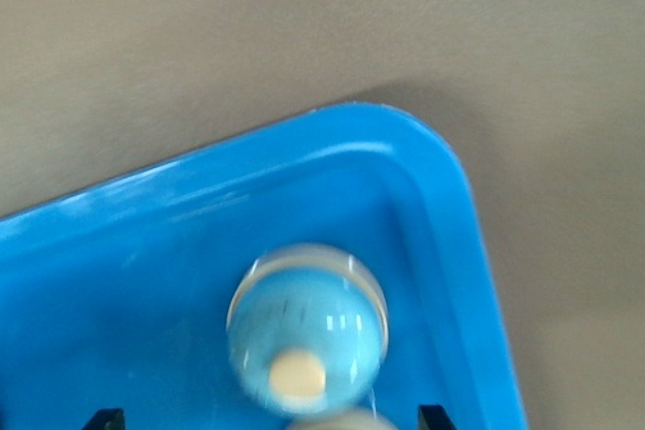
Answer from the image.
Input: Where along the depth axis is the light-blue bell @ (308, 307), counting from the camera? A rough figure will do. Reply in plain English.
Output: From the lens, the light-blue bell @ (308, 307) is about 17 cm away.
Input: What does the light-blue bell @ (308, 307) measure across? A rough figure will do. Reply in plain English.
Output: The estimated width of the light-blue bell @ (308, 307) is 6 cm.
